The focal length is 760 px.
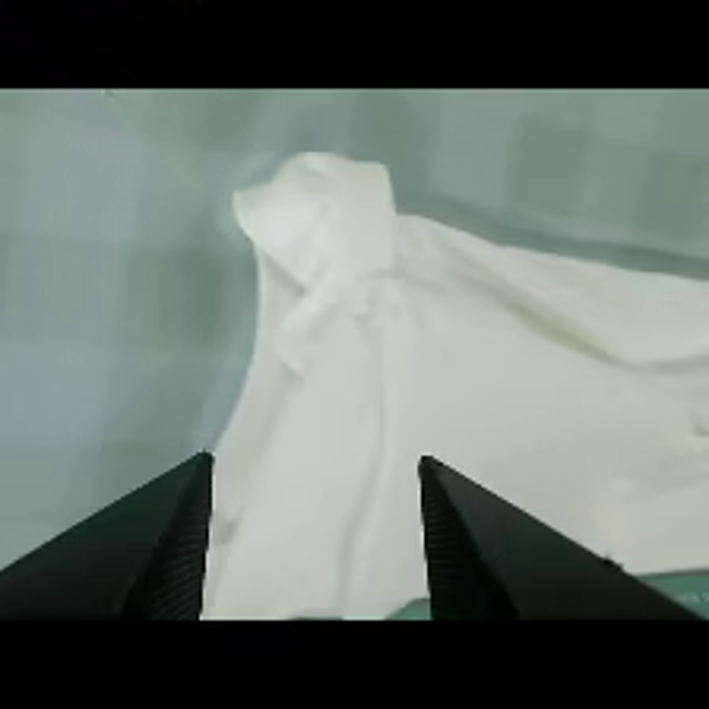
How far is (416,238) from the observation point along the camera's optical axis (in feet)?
1.042

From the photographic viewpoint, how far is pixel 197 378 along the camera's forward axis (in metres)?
0.300

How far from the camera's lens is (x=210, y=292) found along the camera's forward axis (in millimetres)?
292

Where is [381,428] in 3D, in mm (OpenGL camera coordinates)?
(23, -28, -338)

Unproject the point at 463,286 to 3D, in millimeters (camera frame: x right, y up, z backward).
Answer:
(58, 35, -334)

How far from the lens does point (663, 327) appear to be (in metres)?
0.385

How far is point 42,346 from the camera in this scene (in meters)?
0.274

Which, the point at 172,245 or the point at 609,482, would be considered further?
the point at 609,482

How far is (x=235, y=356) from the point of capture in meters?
0.303

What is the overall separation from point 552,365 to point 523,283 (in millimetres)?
46

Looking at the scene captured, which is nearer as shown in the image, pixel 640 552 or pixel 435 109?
pixel 435 109

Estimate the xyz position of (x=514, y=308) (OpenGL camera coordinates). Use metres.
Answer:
(0.084, 0.027, -0.347)

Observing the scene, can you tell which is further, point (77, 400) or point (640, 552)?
point (640, 552)

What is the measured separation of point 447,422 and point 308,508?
0.247 ft

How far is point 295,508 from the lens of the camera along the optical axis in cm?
33.2

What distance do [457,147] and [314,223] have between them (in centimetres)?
6.8

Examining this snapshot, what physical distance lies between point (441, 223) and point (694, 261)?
147 millimetres

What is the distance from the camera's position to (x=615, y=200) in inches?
13.70

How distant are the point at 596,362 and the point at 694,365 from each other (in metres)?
0.066

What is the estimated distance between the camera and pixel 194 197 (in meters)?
0.279

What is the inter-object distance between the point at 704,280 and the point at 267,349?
0.757 ft
